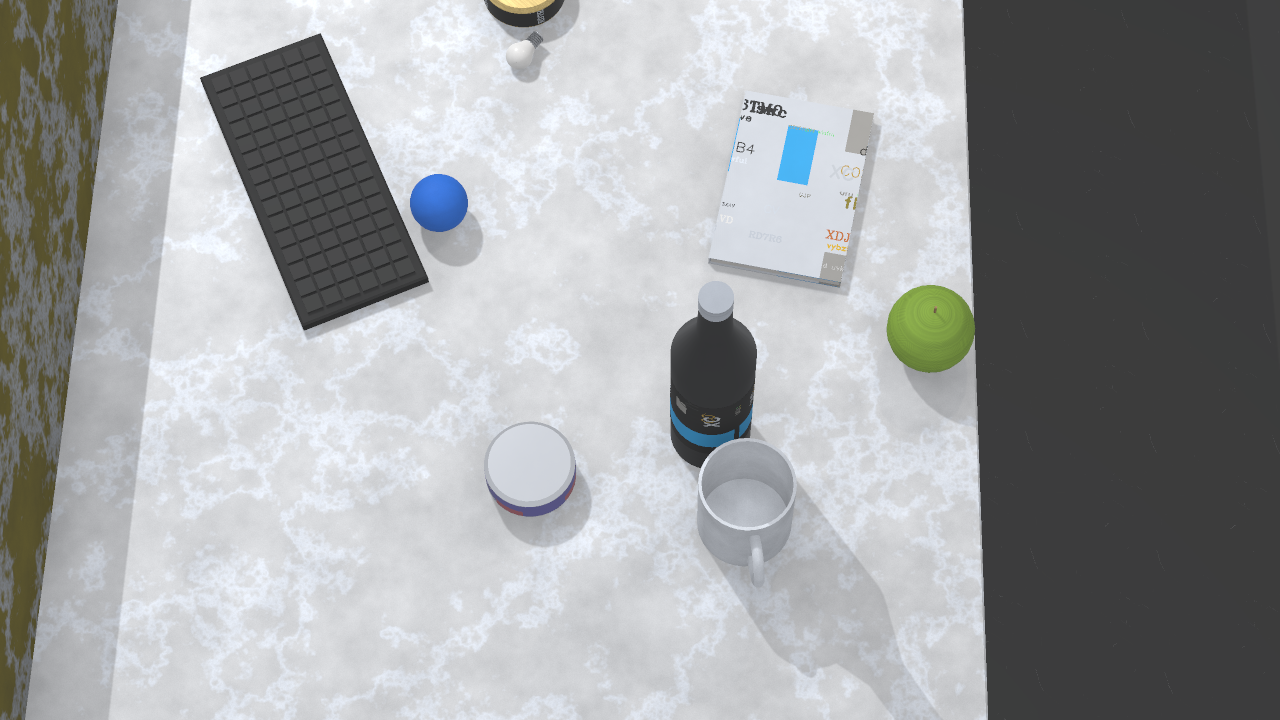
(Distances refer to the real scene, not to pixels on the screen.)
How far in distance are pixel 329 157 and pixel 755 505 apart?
55.3 cm

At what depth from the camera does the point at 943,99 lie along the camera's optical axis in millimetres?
2411

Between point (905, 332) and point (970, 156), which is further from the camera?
point (970, 156)

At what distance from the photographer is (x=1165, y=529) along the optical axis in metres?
2.88

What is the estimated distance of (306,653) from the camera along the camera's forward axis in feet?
7.17

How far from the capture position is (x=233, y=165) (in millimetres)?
2390

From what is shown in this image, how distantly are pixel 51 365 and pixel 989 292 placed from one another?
1.26m

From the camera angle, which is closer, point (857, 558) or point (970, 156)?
point (857, 558)

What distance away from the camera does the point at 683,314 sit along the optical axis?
231.9 centimetres

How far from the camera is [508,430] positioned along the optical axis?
87.98 inches

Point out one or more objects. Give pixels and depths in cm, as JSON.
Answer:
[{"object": "bulb", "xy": [523, 51], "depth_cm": 240.9}, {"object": "ball", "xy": [438, 202], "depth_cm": 231.0}]

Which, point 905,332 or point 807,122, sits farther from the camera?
point 807,122

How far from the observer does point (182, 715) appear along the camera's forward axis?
85.23 inches

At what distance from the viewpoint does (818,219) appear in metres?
2.35

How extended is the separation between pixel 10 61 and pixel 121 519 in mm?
443

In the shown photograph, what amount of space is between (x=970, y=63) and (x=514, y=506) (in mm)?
1201

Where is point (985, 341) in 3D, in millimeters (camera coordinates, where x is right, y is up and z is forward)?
(430, 23, 2984)

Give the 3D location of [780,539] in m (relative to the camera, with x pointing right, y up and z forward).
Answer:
(0.128, -0.164, 2.187)
